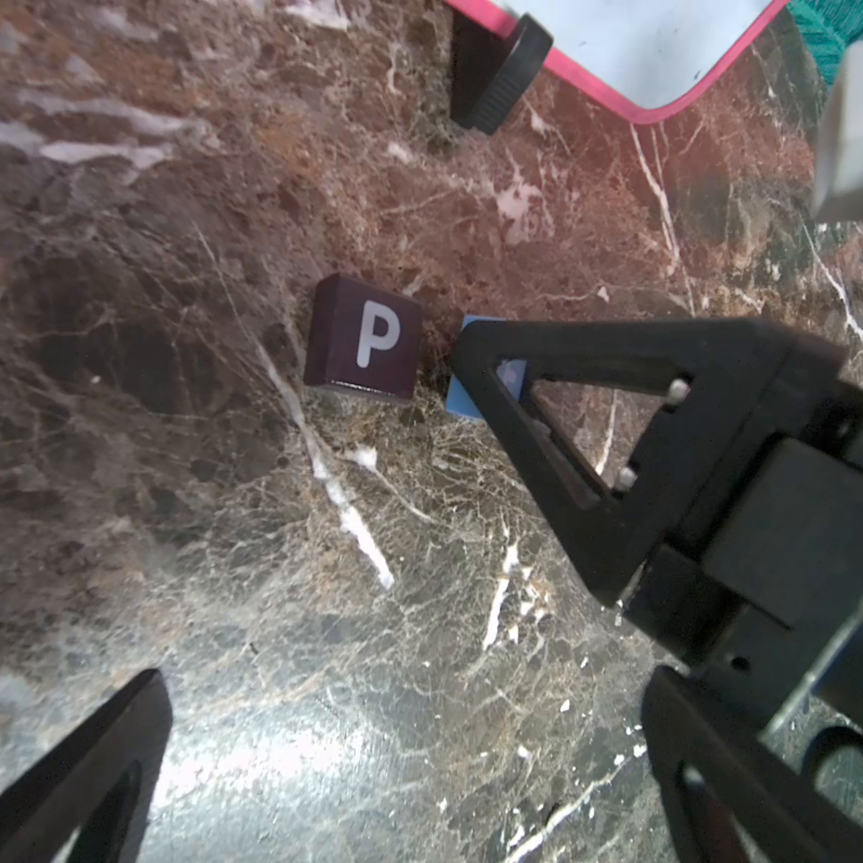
### What's the approach distance from the fingertips to the block located at (365,321)? Round it. Say it as you would aloud.
Seven centimetres

### Test item: indicate whether the block located at (365,321) is located left or right of the gripper.
Left

### Q: Based on the wrist camera image, which vertical direction must the end effector shift to point directly at the block located at (365,321)?
Up

